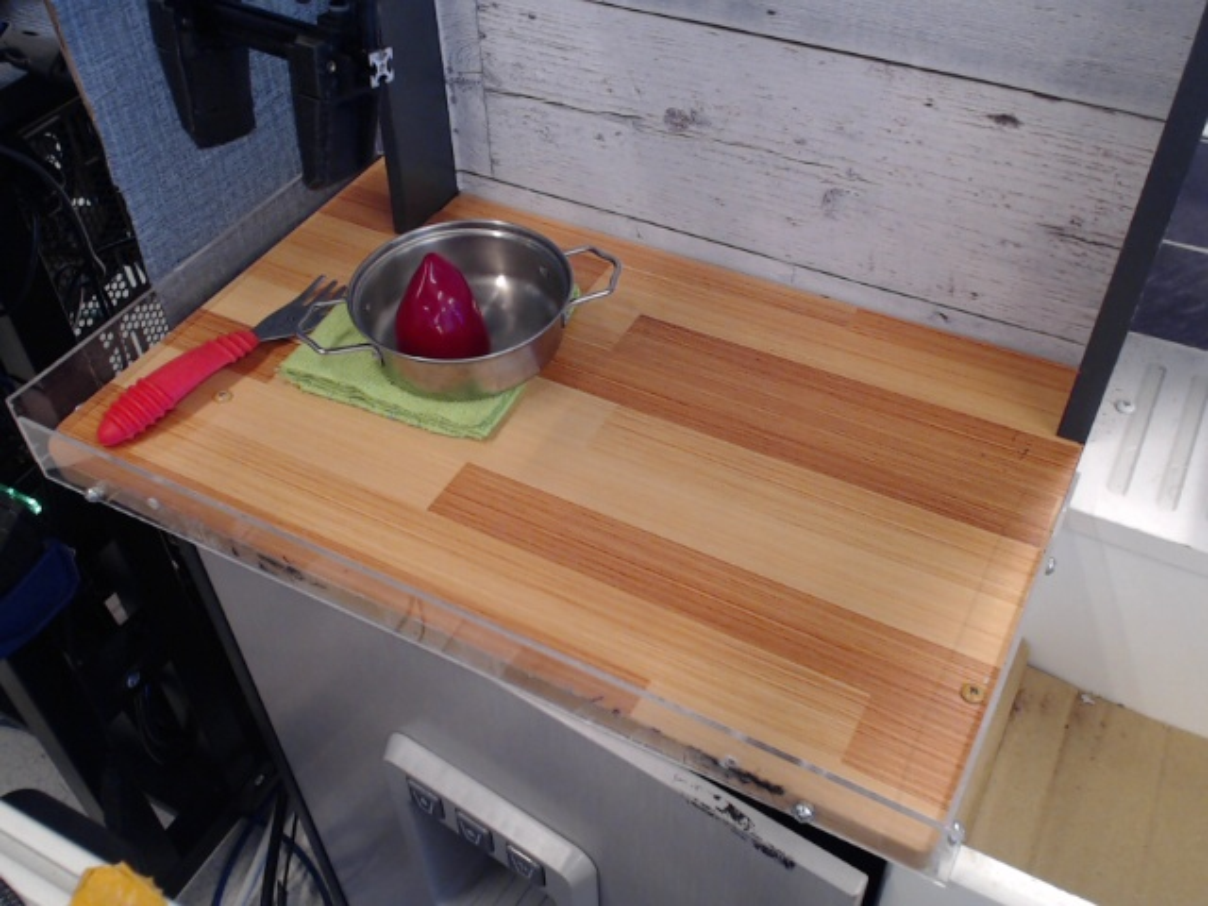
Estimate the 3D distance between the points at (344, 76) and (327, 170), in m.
0.032
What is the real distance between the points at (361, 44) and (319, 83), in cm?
1.8
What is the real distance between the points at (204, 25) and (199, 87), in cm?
2.2
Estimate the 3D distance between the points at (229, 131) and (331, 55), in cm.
8.1
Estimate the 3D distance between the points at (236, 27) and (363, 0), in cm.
6.0
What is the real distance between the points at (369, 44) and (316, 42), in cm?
1.6
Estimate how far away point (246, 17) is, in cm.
37.3
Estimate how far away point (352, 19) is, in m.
0.348
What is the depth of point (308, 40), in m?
0.349
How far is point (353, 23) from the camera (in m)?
0.348
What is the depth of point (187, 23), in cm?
38.1
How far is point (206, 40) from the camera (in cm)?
39.2
